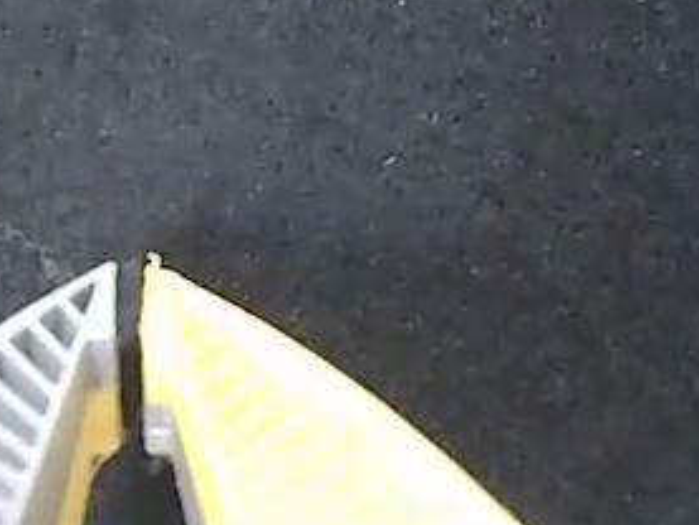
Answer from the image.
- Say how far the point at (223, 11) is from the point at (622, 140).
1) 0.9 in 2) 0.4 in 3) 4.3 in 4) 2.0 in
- 4
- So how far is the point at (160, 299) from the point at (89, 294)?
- 0.3 in.
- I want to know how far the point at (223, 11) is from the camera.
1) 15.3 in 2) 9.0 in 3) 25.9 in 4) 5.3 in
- 4
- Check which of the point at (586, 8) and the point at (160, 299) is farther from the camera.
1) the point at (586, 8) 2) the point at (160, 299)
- 1
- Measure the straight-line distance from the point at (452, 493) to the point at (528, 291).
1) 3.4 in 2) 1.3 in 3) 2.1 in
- 3
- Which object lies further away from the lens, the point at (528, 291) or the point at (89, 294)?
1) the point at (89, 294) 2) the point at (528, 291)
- 2
